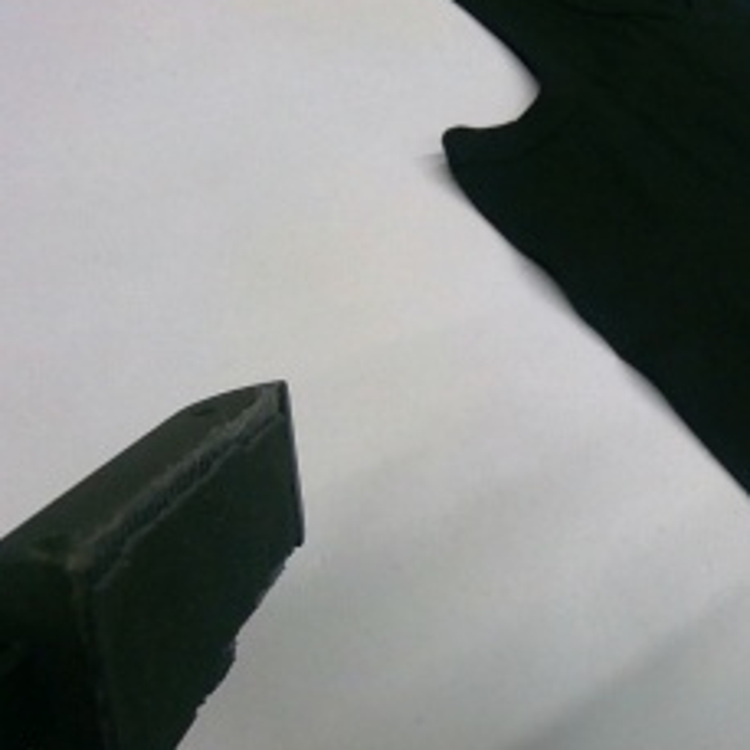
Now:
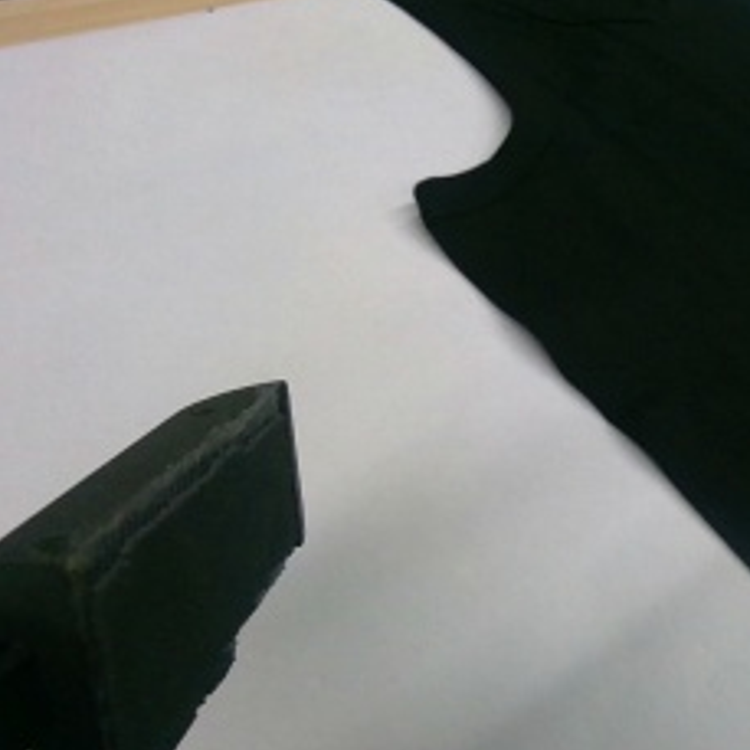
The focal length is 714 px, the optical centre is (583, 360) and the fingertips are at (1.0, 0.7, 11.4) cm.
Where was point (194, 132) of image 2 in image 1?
[231, 71]
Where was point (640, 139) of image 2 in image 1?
[662, 117]
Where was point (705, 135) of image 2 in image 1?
[725, 121]
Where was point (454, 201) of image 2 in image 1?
[481, 151]
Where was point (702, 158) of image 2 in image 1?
[721, 140]
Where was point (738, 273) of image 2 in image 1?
out of view
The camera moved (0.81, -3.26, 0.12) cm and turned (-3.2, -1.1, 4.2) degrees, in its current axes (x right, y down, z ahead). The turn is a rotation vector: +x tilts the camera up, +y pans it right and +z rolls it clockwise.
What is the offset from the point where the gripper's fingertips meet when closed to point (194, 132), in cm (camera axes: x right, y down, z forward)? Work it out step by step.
In image 1: (231, 71)
Lens distortion: small
With the camera's turn undone = (231, 71) rotated by (3.2, 1.1, -4.2) degrees = (218, 53)
Disparity in y = 53 - 132 = -79 px
Pixels from centre = 53 - 360 = -307 px
Depth = (focal length * move down - pixels from centre * move ahead) / disparity = (714 * (-3.26) - (-307) * 0.12) / (-79) = (-2327.64 - (-36.84)) / (-79) = -2290.8 / (-79) = 29.0 cm
Right of the camera: about -15.9 cm
Down from the camera: about -9.4 cm
From the fingertips = (right, down, depth) - fingertips = (-15.9, -9.4, 29.0) - (1.0, 0.7, 11.4) = (-16.9, -10.1, 17.6) cm
Would closing now pinch that exact spot? no
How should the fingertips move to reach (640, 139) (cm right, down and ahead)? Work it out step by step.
In image 1: (662, 117)
Lens distortion: small
With the camera's turn undone = (662, 117) rotated by (3.2, 1.1, -4.2) degrees = (658, 65)
Disparity in y = 65 - 139 = -74 px
Pixels from centre = 65 - 360 = -295 px
Depth = (focal length * move down - pixels from centre * move ahead) / disparity = (714 * (-3.26) - (-295) * 0.12) / (-74) = (-2327.64 - (-35.4)) / (-74) = -2292.24 / (-74) = 31.0 cm
Right of the camera = (x - centre x) * depth / focal length = (640 - 583) * 31.0 / 714 = 2.5 cm
Down from the camera = (y - centre y) * depth / focal length = (139 - 360) * 31.0 / 714 = -9.6 cm
From the fingertips = (right, down, depth) - fingertips = (2.5, -9.6, 31.0) - (1.0, 0.7, 11.4) = (1.5, -10.3, 19.6) cm
Would closing now pinch that exact spot? no
